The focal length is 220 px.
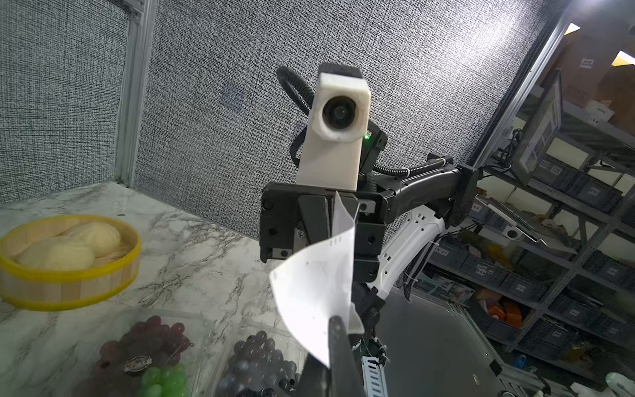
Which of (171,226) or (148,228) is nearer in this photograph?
(148,228)

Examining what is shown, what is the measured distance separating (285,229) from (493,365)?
778 millimetres

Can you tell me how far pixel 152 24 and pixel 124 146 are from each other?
326 mm

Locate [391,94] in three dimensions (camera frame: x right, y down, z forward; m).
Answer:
(0.188, -0.285, 0.624)

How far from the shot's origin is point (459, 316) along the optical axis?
78.8 cm

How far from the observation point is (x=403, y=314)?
67.2 centimetres

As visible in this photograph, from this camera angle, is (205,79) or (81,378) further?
(205,79)

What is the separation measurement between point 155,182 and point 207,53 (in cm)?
40.8

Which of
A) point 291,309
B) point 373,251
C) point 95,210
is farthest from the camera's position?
point 95,210

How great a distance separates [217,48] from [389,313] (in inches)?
33.36

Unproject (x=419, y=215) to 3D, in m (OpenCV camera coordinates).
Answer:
(0.189, 0.025, 0.445)

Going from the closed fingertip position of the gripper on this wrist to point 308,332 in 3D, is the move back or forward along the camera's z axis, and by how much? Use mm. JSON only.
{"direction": "back", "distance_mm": 22}

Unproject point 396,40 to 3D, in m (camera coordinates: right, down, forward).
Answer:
(0.190, -0.401, 0.585)

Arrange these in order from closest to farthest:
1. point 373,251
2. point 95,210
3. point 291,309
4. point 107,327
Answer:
point 291,309
point 373,251
point 107,327
point 95,210

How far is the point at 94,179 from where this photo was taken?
61.5cm

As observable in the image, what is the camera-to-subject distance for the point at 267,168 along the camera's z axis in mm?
698

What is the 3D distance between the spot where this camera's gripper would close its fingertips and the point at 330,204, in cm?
7.3

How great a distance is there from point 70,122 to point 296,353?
2.528 ft

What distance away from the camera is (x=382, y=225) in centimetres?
18.4

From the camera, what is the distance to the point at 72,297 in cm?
32.7

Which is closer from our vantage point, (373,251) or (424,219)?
(373,251)

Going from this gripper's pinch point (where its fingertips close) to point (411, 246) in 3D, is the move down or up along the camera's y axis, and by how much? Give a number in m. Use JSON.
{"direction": "down", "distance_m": 0.031}

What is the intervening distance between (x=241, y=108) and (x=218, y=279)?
0.447 m

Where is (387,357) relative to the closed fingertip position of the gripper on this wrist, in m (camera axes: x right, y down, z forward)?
(0.141, 0.278, 0.406)

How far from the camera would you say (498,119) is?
622 mm

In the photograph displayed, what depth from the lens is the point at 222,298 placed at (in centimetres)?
45.8

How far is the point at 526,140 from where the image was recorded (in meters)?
0.521
